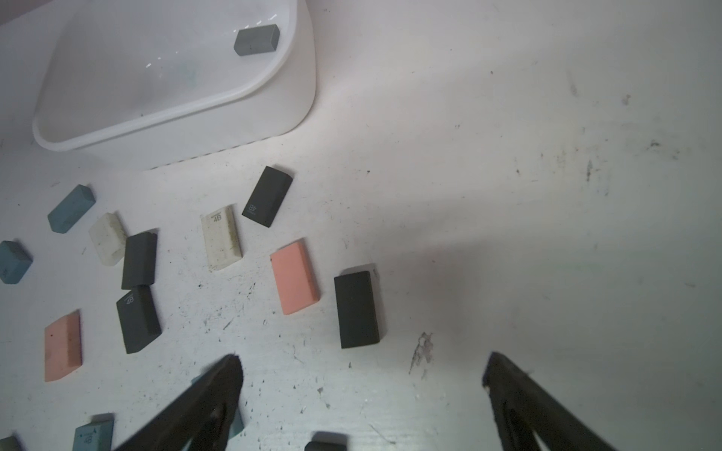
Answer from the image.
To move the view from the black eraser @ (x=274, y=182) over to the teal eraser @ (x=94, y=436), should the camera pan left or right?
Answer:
Left
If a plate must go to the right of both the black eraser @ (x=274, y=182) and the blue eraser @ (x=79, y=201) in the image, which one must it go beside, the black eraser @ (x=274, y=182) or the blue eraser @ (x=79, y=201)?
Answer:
The black eraser
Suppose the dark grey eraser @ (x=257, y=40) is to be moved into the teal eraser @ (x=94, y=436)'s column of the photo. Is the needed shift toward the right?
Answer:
No
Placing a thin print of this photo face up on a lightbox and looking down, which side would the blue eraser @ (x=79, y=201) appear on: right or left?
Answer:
Left
